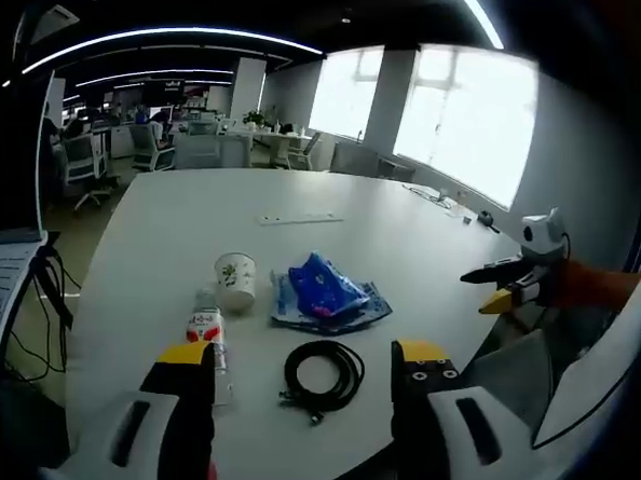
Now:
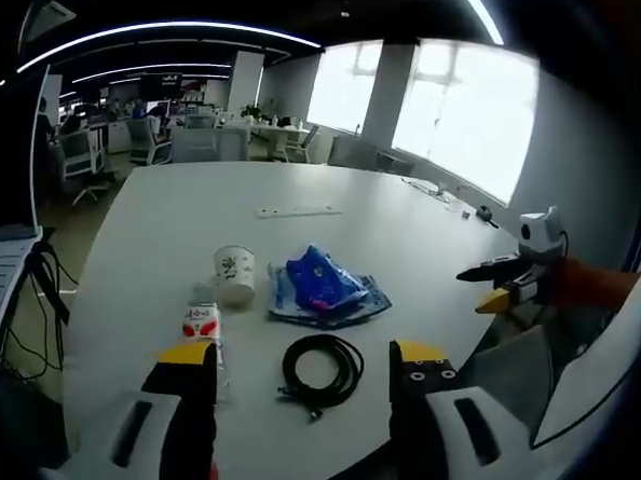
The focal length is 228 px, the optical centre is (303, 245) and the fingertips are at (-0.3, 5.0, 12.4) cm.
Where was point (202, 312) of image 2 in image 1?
[206, 318]
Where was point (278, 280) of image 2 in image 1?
[281, 287]
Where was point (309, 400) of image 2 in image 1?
[310, 405]
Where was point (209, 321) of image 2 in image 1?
[213, 327]
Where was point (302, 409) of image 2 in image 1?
[303, 413]
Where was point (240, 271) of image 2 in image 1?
[239, 278]
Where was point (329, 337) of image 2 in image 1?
[331, 343]
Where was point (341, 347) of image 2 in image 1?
[342, 353]
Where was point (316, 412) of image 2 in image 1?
[317, 416]
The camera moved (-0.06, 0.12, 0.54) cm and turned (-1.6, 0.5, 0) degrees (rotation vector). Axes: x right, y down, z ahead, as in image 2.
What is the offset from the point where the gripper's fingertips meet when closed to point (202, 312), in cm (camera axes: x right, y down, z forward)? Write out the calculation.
Match in image 1: (206, 318)
Lens distortion: too large to triangulate
Depth by eye ≈ 25.6 cm
Right of the camera ≈ -12.6 cm
Down from the camera ≈ 8.3 cm
Offset = (right, down, depth) − fingertips = (-12.6, 8.3, 25.6) − (-0.3, 5.0, 12.4) = (-12.3, 3.3, 13.2) cm
Between the fingers? no
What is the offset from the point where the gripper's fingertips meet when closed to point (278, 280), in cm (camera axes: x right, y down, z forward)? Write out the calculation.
Match in image 1: (281, 287)
Lens distortion: small
Without the rotation = (281, 287) rotated by (1.6, -0.5, 0) degrees = (279, 280)
Disparity in x = 279 − 278 = 1 px, too small to triangulate
Depth by eye ≈ 38.0 cm
Right of the camera ≈ -4.1 cm
Down from the camera ≈ 6.0 cm
Offset = (right, down, depth) − fingertips = (-4.1, 6.0, 38.0) − (-0.3, 5.0, 12.4) = (-3.8, 1.0, 25.6) cm
Between the fingers? no
